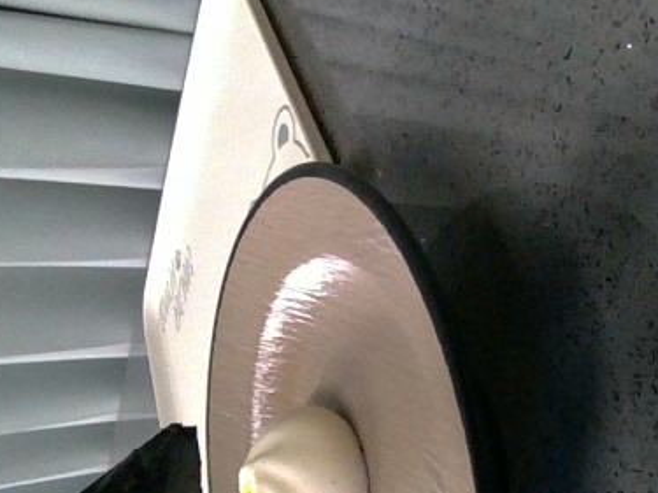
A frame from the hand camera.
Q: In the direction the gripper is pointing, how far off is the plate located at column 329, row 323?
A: 15.2 centimetres
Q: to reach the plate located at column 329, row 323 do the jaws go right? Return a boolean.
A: False
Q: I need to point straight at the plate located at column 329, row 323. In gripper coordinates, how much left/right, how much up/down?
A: Left by 4.0 centimetres; down by 7.8 centimetres
